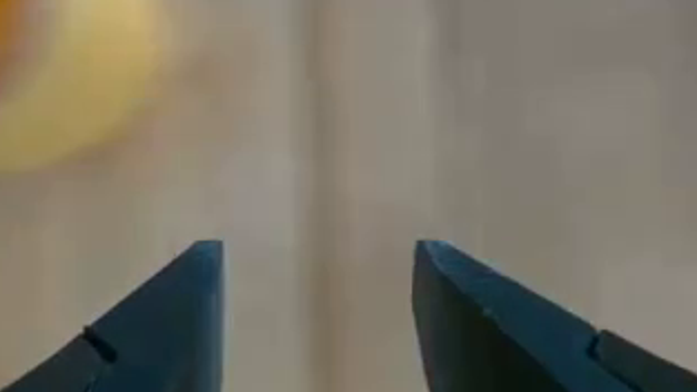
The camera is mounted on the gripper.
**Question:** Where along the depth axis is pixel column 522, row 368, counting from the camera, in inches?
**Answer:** 3.0 inches.

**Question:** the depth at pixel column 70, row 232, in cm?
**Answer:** 23.0 centimetres.

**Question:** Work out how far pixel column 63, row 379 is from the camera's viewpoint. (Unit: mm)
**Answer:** 62 millimetres.

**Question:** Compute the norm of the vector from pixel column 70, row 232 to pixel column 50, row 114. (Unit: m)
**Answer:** 0.081 metres.

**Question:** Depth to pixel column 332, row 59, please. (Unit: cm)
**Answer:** 22.4 centimetres.

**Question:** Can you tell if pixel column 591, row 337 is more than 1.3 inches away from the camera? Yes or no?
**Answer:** Yes.

